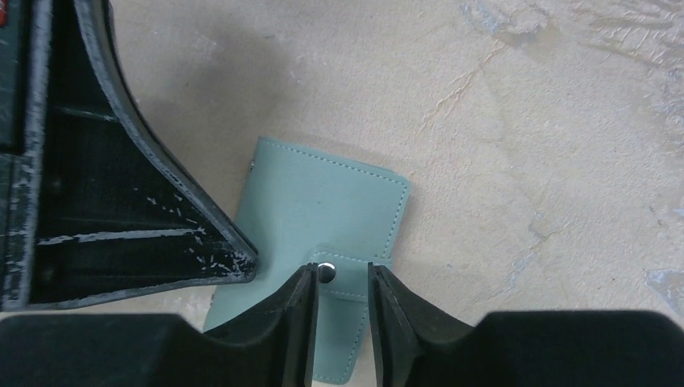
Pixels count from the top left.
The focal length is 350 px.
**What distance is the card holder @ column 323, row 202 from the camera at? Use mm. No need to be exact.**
Roughly 168 millimeters

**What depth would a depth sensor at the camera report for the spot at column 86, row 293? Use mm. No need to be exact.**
Roughly 115 millimeters

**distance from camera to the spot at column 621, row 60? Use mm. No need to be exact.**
Roughly 182 millimeters

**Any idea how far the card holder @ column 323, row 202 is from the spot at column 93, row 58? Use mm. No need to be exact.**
Roughly 102 millimeters

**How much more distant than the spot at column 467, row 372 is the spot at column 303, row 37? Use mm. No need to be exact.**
Roughly 139 millimeters

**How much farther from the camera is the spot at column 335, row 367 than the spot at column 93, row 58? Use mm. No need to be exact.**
Roughly 71 millimeters

